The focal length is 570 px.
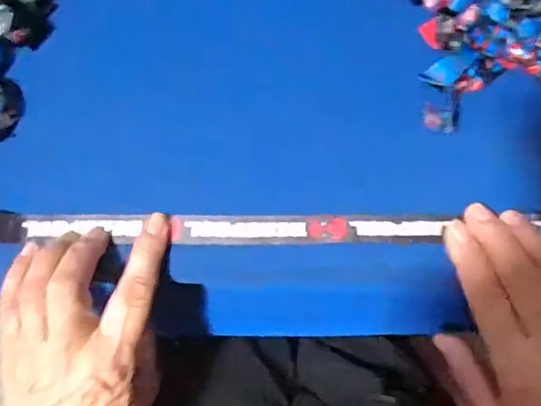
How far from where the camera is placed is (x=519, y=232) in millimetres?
333

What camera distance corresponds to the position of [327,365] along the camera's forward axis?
501mm

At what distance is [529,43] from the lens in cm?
35.1

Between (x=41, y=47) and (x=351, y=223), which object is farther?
(x=41, y=47)

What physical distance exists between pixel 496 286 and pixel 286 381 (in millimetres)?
232

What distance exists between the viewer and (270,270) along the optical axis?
401mm

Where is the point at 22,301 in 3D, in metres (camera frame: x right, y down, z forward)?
(-0.140, 0.056, 0.341)

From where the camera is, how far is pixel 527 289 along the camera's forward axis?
0.322 metres

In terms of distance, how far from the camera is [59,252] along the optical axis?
1.165 ft

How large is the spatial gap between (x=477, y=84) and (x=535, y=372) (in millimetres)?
182

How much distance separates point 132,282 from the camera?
1.152ft

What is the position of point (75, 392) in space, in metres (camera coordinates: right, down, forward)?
(-0.110, 0.107, 0.340)

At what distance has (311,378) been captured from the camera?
50.0cm

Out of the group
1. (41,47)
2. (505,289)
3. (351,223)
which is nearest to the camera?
(505,289)

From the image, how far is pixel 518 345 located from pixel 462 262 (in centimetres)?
5.6

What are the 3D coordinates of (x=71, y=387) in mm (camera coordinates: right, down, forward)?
(-111, 104, 340)

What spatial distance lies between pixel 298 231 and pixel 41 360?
166mm

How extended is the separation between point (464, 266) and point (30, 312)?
254 millimetres

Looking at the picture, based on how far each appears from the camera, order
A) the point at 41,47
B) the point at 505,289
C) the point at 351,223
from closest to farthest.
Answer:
the point at 505,289 < the point at 351,223 < the point at 41,47

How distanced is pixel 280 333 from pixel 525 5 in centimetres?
28.8

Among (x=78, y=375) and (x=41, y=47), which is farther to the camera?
(x=41, y=47)

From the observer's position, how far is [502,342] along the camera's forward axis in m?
0.324

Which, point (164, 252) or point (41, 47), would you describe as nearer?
point (164, 252)
